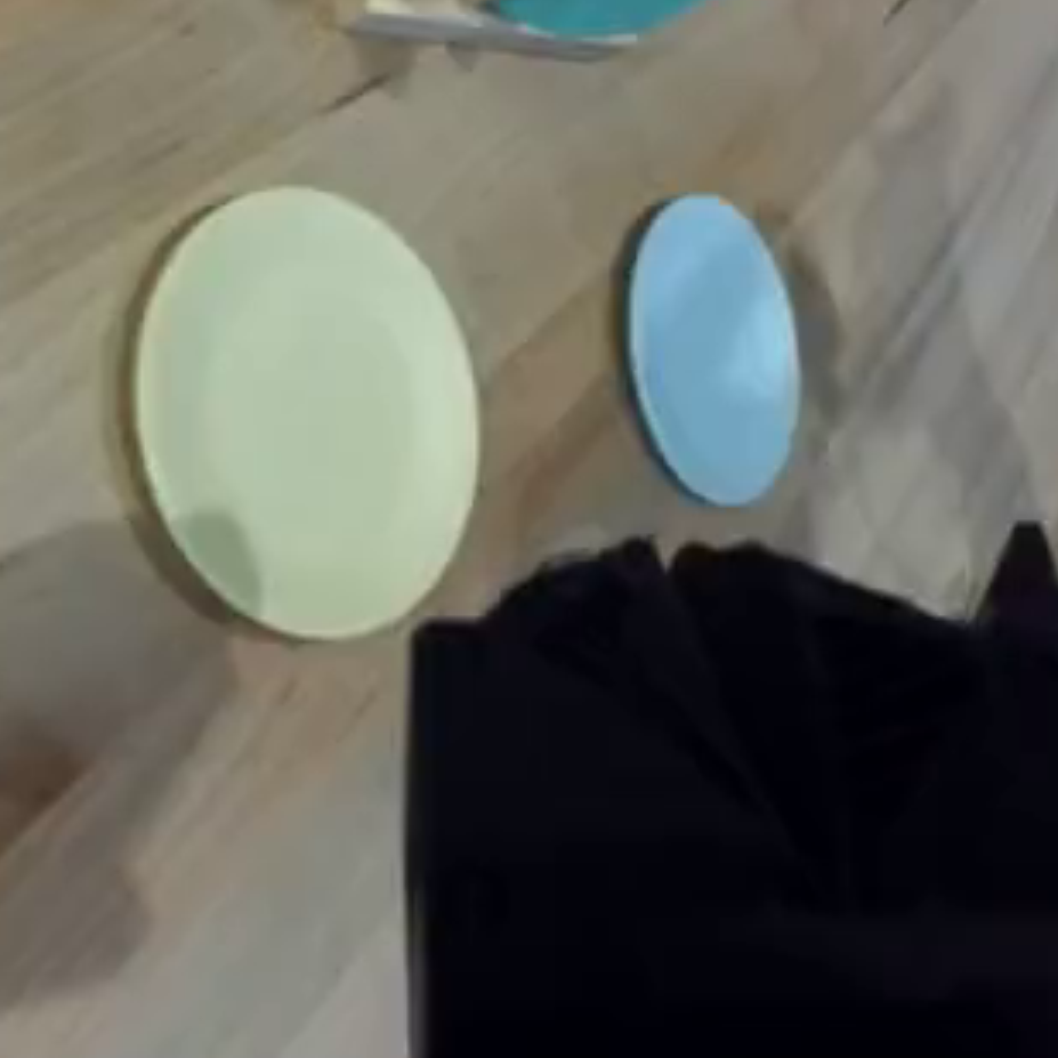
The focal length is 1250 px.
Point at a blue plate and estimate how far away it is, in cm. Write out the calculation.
Position in the image: (713, 347)
Opposite edges: (691, 196), (735, 505)
Apparent size = √((735 - 691)² + (505 - 196)²) = 312 px
True size ≈ 11.4 cm
Distance from the camera = focal length × true size / apparent size = 1250 × 11.4 / 312 = 45.7 cm
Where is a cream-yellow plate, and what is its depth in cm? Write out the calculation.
Position in the image: (303, 374)
Opposite edges: (306, 190), (306, 635)
Apparent size = 635 - 190 = 445 px
True size ≈ 11.5 cm
Distance from the camera = focal length × true size / apparent size = 1250 × 11.5 / 445 = 32.3 cm
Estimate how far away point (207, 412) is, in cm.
29.9
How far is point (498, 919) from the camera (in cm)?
12.6
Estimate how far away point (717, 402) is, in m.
0.460
